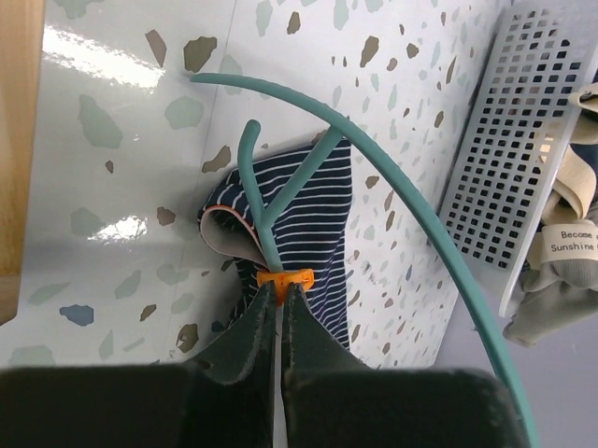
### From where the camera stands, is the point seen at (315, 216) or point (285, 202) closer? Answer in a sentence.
Of the two, the point seen at (315, 216) and point (285, 202), the one nearest the camera is point (285, 202).

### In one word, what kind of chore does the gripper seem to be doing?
Laundry

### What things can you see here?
A teal hanger, a striped piece of fabric, an orange piece at the gripper, a white basket with holes, some folded cloth items and a wooden edge.

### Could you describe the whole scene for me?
A dark gripper reaches over a white surface with a speckled, terrazzo-like pattern, where a teal hanger lies across a navy-and-white striped cloth. On the right is a white perforated basket with beige and grey fabric items beside or in it. A strip of wood runs along the left edge.

